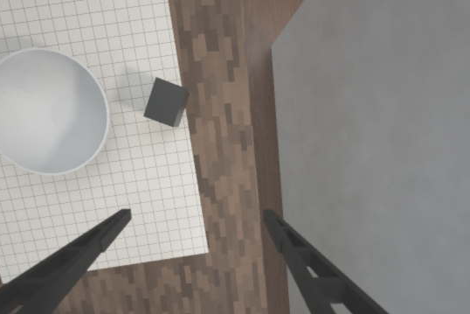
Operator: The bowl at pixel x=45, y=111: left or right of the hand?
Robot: Left.
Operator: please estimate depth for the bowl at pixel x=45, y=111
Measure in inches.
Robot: 13.6 inches.
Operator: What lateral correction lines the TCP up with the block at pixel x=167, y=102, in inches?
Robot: 2.1 inches to the left.
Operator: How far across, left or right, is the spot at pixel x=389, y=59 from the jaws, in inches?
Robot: 11.5 inches to the right.
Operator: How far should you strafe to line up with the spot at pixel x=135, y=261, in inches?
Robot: 5.0 inches to the left.
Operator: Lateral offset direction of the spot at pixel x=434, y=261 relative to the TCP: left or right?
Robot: Right.
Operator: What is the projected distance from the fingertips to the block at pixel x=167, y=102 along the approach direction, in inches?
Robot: 7.2 inches.
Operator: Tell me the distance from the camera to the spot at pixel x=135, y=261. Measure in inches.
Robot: 15.3 inches.
